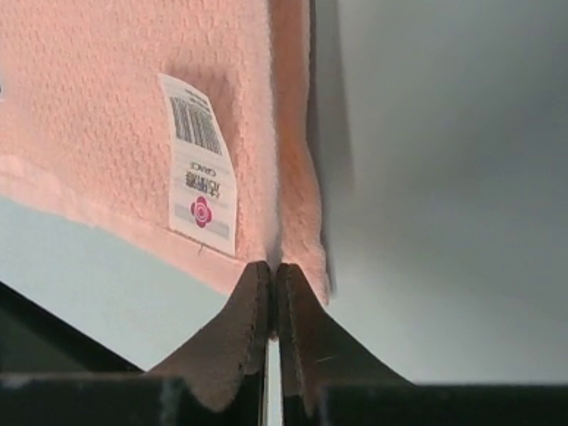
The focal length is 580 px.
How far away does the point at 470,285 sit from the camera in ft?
0.536

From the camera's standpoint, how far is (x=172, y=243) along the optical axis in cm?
23.5

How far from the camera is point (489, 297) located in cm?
16.1

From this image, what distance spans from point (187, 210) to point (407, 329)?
0.092 m

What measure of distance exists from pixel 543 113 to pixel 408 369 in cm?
9.5

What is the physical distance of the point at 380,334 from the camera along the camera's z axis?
0.191 m

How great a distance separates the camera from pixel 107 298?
29.7 centimetres

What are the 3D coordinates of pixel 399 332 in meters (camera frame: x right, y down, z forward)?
(0.037, 0.038, 0.186)

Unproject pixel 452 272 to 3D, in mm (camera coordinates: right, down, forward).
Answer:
(48, 17, 165)

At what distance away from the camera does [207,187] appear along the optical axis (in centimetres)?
20.4

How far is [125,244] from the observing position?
262mm

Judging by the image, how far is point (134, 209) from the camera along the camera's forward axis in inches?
9.64

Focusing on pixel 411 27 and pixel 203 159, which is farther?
pixel 203 159

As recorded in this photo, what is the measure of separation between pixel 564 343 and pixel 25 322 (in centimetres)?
32.3

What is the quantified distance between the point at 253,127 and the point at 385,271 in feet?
0.198

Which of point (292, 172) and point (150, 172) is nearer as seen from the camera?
point (292, 172)

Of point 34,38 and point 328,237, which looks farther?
point 34,38

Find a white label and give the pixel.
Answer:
(200, 159)
